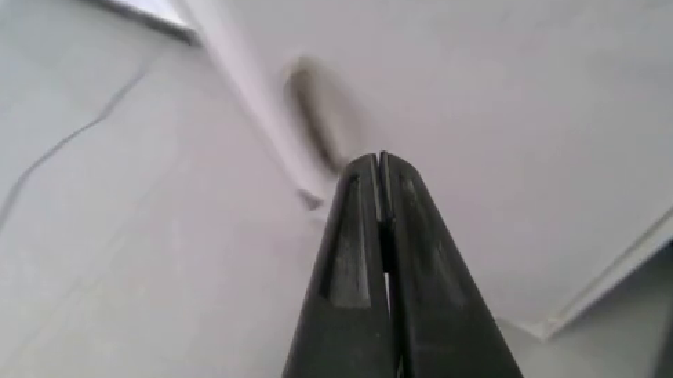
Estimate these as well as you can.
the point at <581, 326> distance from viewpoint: 75.2 centimetres.
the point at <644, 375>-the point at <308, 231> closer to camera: The point at <644, 375>.
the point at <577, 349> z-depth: 73.2 centimetres.
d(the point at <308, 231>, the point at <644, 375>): 64.3 centimetres.
